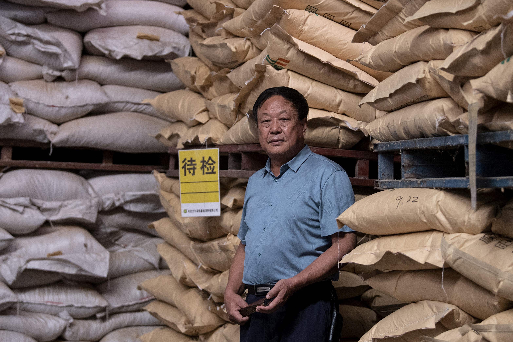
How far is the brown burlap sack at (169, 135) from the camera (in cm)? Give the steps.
Edge pixels: (181, 121), (164, 144)
Physical span ≈ 23.6 cm
Span in pixels = sqrt((181 - 164)^2 + (144 - 121)^2) = 29 px
Focal length ≈ 520 px
Distance = focal length * physical span / span in pixels = 520 * 23.6 / 29 = 423.2 cm
